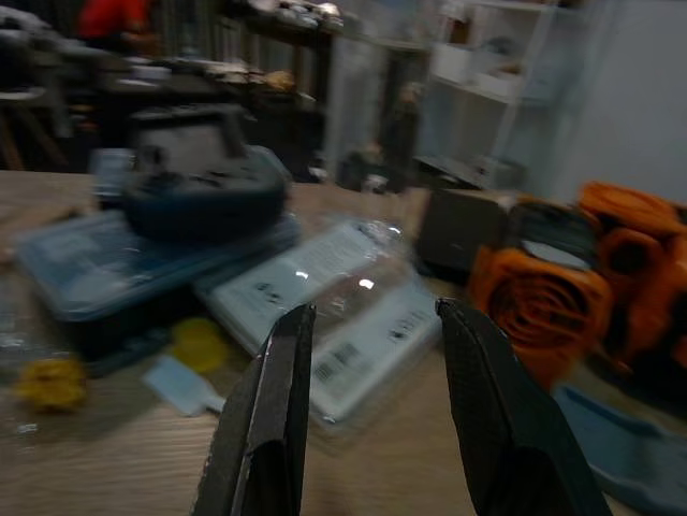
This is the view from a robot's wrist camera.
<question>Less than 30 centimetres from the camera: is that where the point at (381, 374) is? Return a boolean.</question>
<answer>True</answer>
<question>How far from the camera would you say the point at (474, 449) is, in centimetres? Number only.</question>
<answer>7.8</answer>
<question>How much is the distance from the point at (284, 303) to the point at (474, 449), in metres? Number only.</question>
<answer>0.177</answer>
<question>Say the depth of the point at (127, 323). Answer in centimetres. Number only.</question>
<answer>21.9</answer>
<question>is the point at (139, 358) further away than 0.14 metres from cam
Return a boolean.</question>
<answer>True</answer>
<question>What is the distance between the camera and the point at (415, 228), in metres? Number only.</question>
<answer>0.373</answer>
